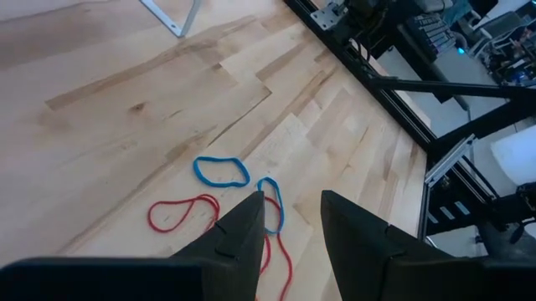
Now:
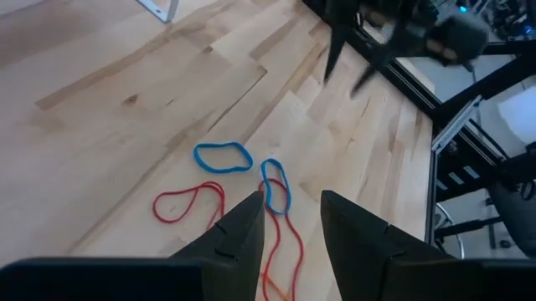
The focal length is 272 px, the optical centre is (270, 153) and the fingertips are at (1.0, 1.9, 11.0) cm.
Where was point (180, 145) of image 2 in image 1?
[180, 155]
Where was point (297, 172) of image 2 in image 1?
[292, 193]
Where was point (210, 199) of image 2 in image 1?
[205, 212]
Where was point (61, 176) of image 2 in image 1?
[61, 175]
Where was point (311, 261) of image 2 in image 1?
[297, 282]
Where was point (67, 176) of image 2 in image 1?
[67, 176]
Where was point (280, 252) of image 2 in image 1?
[269, 271]
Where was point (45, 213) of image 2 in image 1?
[40, 211]
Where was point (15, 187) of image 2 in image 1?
[14, 183]
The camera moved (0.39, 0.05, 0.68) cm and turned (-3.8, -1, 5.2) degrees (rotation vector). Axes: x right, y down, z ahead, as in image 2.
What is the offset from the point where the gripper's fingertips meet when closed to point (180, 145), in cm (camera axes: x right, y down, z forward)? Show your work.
Match in image 1: (180, 155)
Lens distortion: small
With the camera's turn undone = (180, 155) rotated by (3.8, 1, -5.2) degrees = (185, 145)
Shift in x = 185 - 180 = 5 px, too small to triangulate
Estimated depth ≈ 30.0 cm
Right of the camera = (x - centre x) * depth / focal length = (180 - 270) * 30.0 / 272 = -9.9 cm
Down from the camera = (y - centre y) * depth / focal length = (145 - 153) * 30.0 / 272 = -0.9 cm
Offset = (right, down, depth) - fingertips = (-9.9, -0.9, 30.0) - (1.0, 1.9, 11.0) = (-10.9, -2.8, 19.0) cm
If I closed now, would that point be between the fingertips? no
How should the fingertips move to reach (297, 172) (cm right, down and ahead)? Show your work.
Match in image 1: (292, 193)
Lens distortion: small
With the camera's turn undone = (292, 193) rotated by (3.8, 1, -5.2) degrees = (299, 172)
Shift in x = 299 - 297 = 2 px, too small to triangulate
Estimated depth ≈ 36.5 cm
Right of the camera = (x - centre x) * depth / focal length = (297 - 270) * 36.5 / 272 = 3.6 cm
Down from the camera = (y - centre y) * depth / focal length = (172 - 153) * 36.5 / 272 = 2.5 cm
Offset = (right, down, depth) - fingertips = (3.6, 2.5, 36.5) - (1.0, 1.9, 11.0) = (2.6, 0.6, 25.5) cm
If I closed now, would that point be between the fingertips? no
